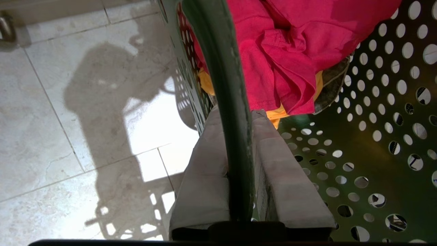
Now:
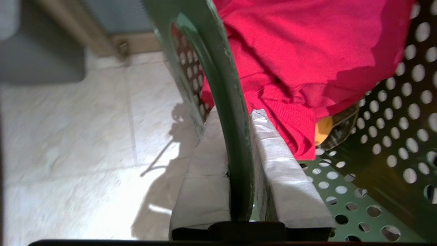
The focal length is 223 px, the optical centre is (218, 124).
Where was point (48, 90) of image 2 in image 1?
out of view
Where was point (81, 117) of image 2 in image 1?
[28, 66]
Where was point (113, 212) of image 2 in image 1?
[80, 184]
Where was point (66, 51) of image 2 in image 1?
out of view
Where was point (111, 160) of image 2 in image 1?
[74, 126]
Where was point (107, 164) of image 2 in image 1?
[69, 130]
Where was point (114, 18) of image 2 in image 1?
out of view
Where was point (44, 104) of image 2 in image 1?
out of view
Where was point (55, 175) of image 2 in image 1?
out of view
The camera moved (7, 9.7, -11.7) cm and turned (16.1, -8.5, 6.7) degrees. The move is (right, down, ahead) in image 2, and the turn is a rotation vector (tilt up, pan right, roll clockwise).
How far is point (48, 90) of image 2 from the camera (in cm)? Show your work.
Same point in image 1: out of view, so can't triangulate
Depth ≈ 61.1 cm
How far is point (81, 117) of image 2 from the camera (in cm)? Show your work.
Same point in image 1: (28, 66)
Lens distortion: small
With the camera's turn undone = (28, 66) rotated by (-16.1, 8.5, -6.7) degrees = (80, 150)
Disparity in y = 150 - 117 = 33 px
Pixels from centre = 150 - 124 = 26 px
Depth = (focal length * move down - pixels from centre * move ahead) / disparity = (223 * 9.7 - 26 * (-11.7)) / 33 = (2163.1 - (-304.2)) / 33 = 2467.3 / 33 = 74.8 cm
